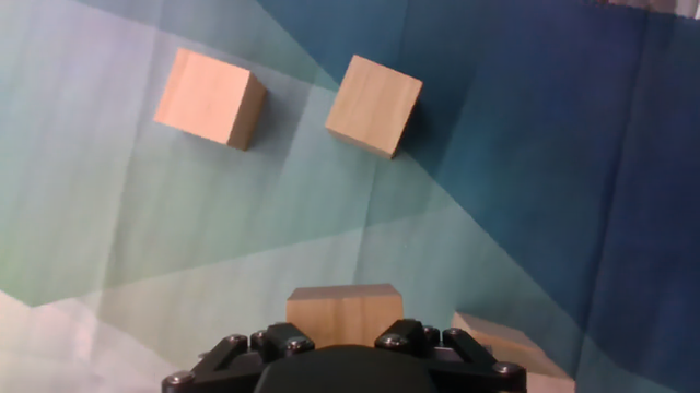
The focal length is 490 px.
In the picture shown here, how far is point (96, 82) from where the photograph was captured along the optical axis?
438 mm

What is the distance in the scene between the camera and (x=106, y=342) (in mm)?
437

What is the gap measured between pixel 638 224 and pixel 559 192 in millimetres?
73

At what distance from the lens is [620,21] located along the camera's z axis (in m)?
0.431

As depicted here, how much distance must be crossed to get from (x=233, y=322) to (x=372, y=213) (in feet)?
0.510

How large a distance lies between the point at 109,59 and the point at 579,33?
1.350 ft

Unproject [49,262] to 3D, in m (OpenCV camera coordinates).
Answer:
(-0.268, 0.062, 0.438)

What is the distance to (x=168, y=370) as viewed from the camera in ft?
1.430

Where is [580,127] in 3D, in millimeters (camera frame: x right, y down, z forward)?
(197, -57, 432)

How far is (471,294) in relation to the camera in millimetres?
433

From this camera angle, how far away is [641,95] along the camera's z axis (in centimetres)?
43.1

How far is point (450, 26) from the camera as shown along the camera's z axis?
0.433 metres

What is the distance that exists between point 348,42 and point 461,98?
0.364ft

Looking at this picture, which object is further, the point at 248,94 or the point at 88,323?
the point at 88,323

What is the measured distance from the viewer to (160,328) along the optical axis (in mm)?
436

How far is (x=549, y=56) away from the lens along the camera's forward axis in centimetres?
43.2

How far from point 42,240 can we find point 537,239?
0.436 metres

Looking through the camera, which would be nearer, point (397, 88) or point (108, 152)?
point (397, 88)

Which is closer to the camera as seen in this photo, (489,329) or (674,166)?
(489,329)

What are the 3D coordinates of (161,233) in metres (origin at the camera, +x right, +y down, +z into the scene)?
(-0.169, 0.036, 0.437)
